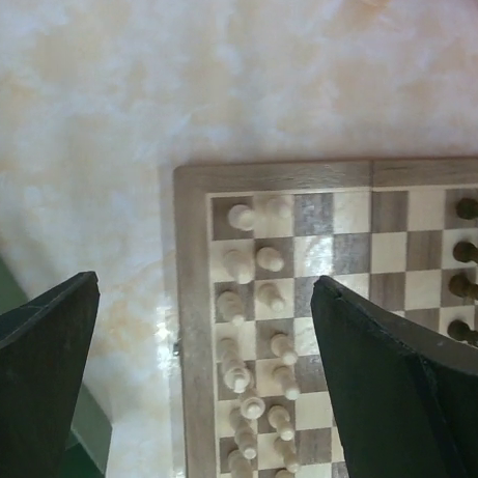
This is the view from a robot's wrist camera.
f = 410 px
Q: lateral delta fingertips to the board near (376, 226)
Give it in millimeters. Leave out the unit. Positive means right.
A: 130
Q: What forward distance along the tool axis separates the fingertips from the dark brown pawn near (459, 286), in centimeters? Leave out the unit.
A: 8.7
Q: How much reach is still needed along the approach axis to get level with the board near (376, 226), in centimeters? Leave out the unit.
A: 11.7
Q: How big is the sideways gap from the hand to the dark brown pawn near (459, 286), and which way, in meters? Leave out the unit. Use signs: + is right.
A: 0.196
